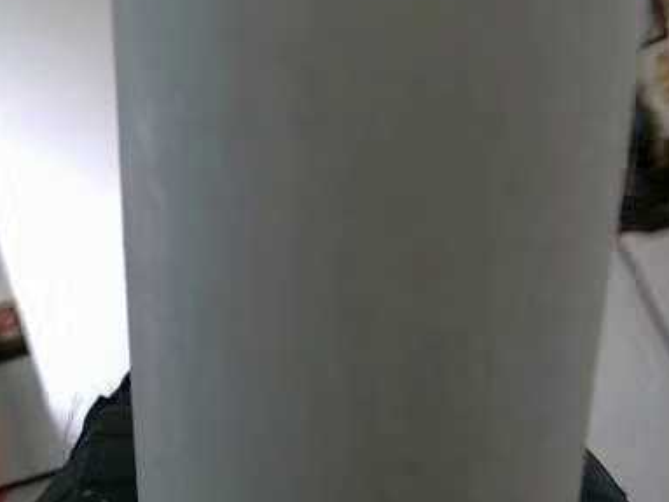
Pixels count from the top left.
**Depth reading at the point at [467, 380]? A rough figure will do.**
Estimated at 2 in.

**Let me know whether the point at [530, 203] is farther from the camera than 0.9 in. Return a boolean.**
true

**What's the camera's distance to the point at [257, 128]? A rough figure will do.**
It's roughly 2 in from the lens.

